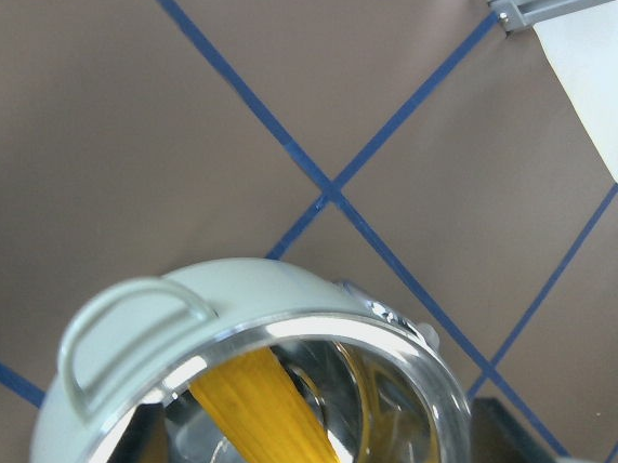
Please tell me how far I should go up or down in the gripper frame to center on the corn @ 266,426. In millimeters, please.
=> down 61 mm
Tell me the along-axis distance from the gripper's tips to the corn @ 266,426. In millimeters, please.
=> 109 mm
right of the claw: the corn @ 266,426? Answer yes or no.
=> no
